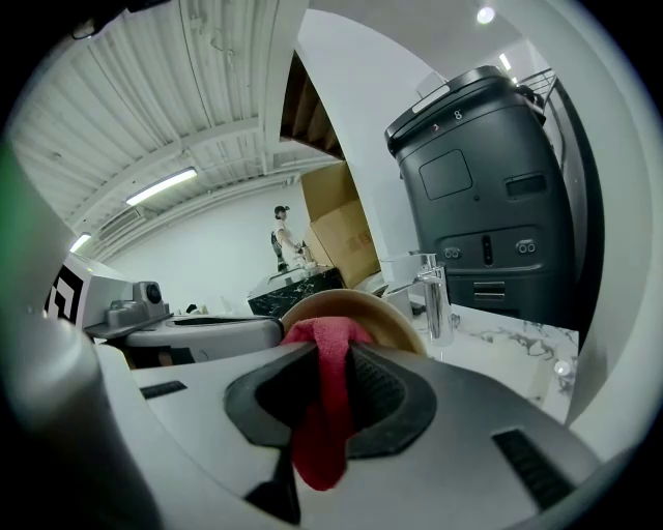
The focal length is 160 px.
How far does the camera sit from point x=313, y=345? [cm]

9.5 cm from the camera.

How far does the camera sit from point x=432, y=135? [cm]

36.1 cm from the camera.

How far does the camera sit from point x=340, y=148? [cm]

225.2 cm from the camera.

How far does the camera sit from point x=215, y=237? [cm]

288.1 cm from the camera.

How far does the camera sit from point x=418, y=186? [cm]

49.0 cm from the camera.

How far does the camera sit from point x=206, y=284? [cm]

280.4 cm from the camera.

